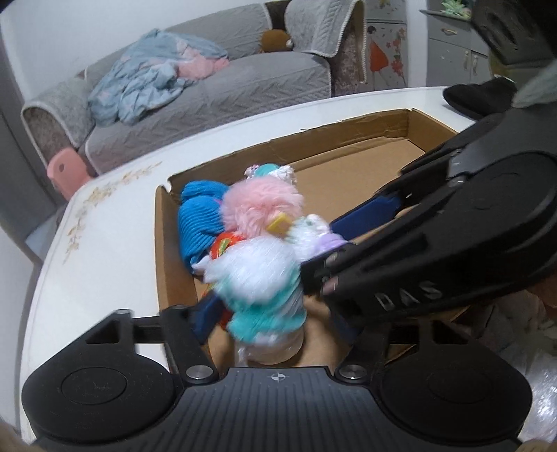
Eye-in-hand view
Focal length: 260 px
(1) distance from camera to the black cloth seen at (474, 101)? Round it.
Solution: Approximately 32 cm.
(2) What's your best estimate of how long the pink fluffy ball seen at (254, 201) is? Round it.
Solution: Approximately 6 cm.
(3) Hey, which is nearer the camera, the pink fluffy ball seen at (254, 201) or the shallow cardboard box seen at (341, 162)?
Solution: The pink fluffy ball.
